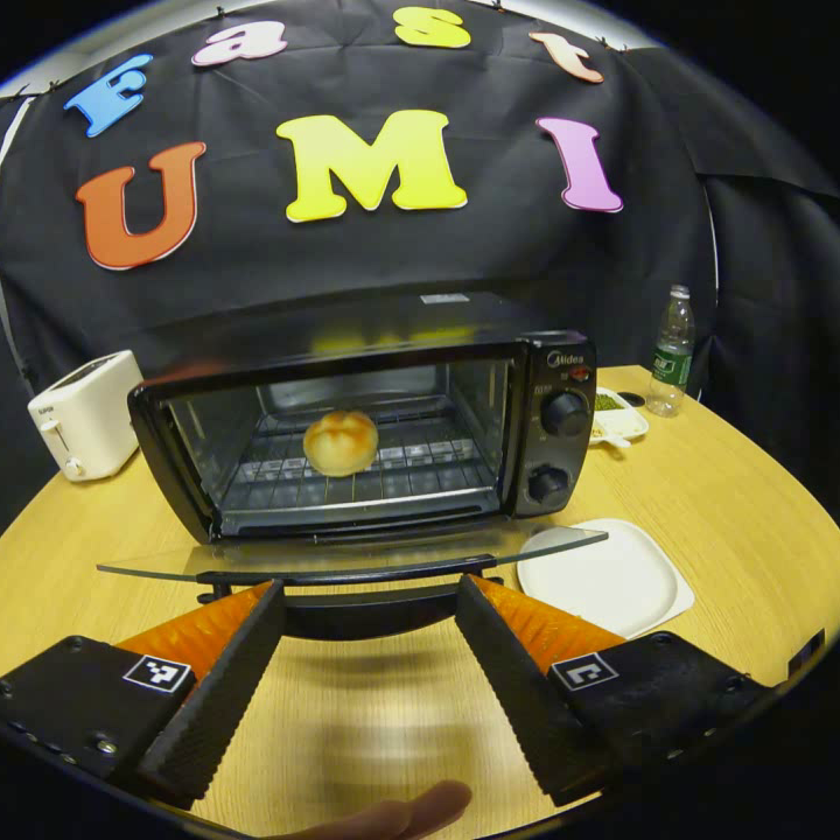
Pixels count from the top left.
**Question:** The round golden bun near (341,442) less wide than 3 in?
**Answer:** Yes

**Question:** Range to the empty white plate near (608,578)?
**Answer:** Approx. 9.0 in

**Question:** What is the distance between the white toaster near (86,414) and the small snack tray near (620,418), measured point to point?
**Answer:** Approx. 27.5 in

**Question:** Please report the distance between the lens and the dark door handle near (363,615).
**Answer:** Approx. 5.3 in

**Question:** Which one is closer up, the small snack tray near (620,418) or the black electric oven near (555,420)?
**Answer:** The black electric oven

